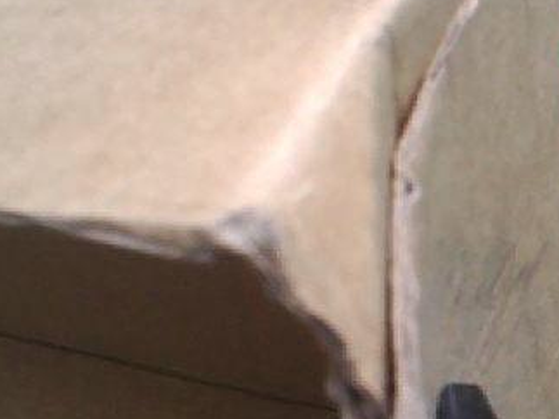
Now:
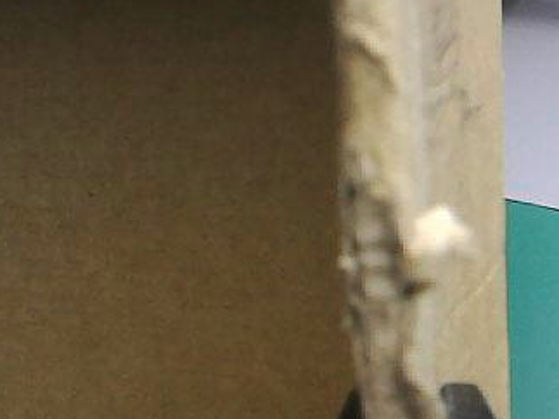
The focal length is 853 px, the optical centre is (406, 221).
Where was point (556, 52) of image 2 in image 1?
out of view
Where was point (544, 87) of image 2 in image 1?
out of view
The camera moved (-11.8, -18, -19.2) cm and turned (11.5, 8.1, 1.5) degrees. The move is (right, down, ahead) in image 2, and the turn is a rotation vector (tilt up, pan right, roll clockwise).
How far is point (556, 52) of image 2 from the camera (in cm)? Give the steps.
In image 1: out of view, so can't triangulate
Depth by eye ≈ 222.2 cm
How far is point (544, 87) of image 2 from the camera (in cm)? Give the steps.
In image 1: out of view, so can't triangulate
Depth by eye ≈ 213.6 cm
